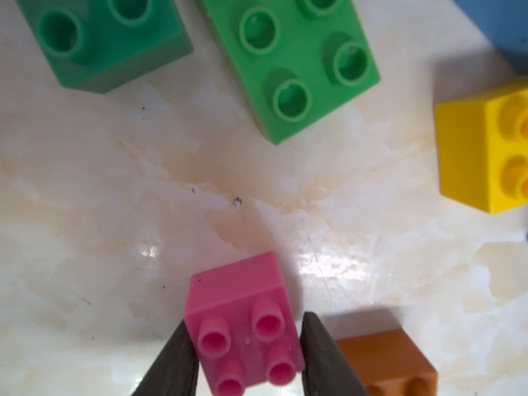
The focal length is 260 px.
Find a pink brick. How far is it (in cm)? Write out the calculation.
Position in the image: (240, 323)
Endpoints: (193, 343), (292, 314)
Span in pixels = sqrt((292 - 193)^2 + (343 - 314)^2) = 103 px
True span: about 2.9 cm
Distance from the camera = focal length * true span / span in pixels = 260 * 2.9 / 103 = 7.3 cm
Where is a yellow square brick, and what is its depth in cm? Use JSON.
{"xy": [527, 138], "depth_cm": 7.0}
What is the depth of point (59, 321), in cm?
9.1
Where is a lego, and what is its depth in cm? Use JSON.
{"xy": [279, 11], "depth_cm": 5.7}
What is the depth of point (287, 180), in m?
0.09
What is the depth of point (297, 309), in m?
0.10
